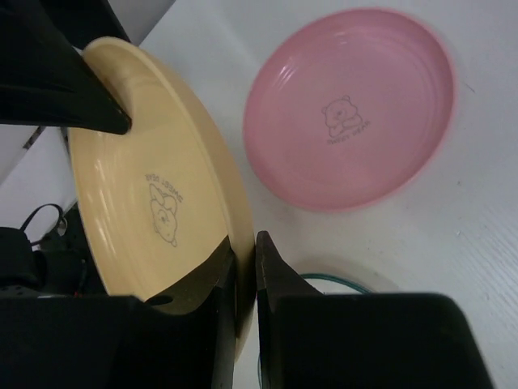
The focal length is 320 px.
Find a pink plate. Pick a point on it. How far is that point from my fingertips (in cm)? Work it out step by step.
Where the fingertips would meet: at (249, 238), depth ≈ 14.9 cm
Pink plate: at (348, 109), depth ≈ 30.4 cm
Ahead = object depth - fingertip depth = 30.4 - 14.9 = 15.5 cm
Right of the fingertips ≈ 8.9 cm
Down from the fingertips ≈ -10.2 cm
Distance = sqrt(ahead^2 + right^2 + down^2) = sqrt(15.5^2 + 8.9^2 + (-10.2)^2) = 20.6 cm
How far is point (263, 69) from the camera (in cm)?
33.4
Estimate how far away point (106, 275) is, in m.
0.23
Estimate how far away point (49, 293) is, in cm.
41.2
